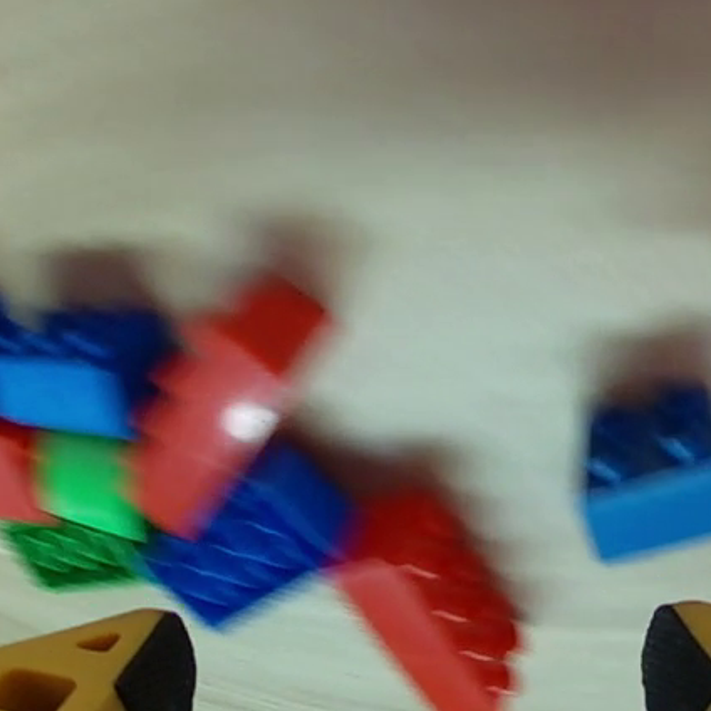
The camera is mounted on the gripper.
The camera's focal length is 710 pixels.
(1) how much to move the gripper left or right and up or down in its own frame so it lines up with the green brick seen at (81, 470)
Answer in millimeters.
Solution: Left by 92 millimeters; down by 37 millimeters.
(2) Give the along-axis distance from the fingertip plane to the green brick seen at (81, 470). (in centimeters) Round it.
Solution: Approx. 8 centimeters.
